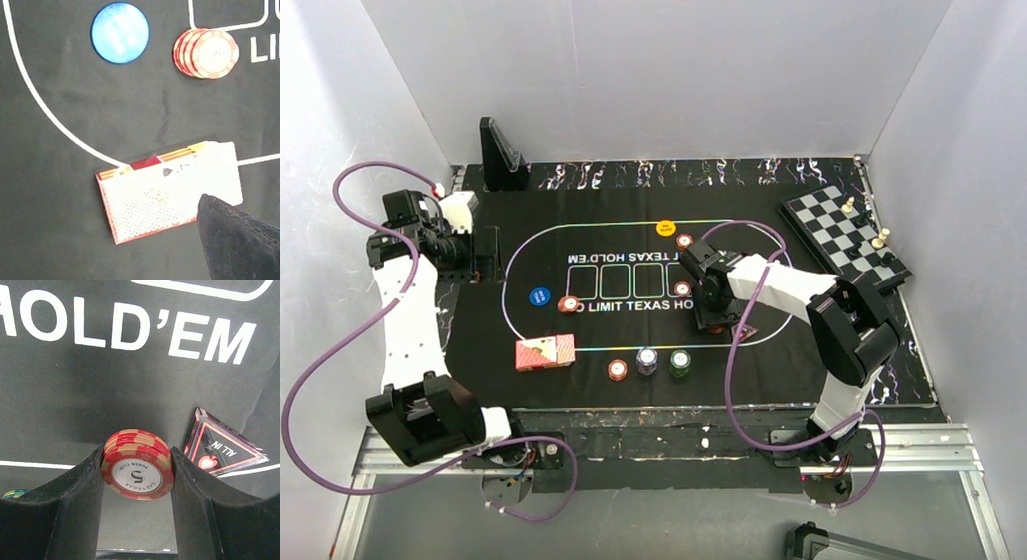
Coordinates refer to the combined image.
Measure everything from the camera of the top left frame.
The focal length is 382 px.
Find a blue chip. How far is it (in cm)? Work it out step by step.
Location: (120, 32)
Endpoints: (120, 2), (120, 63)
Size in the image = 63 − 2 = 61 px
Physical size ≈ 4.9 cm
Depth = focal length × physical size / size in the image = 382 × 4.9 / 61 = 30.7 cm
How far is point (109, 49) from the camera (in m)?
0.321
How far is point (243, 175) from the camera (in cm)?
37.2
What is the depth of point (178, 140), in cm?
35.4
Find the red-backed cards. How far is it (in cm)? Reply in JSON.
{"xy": [171, 204], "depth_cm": 34.7}
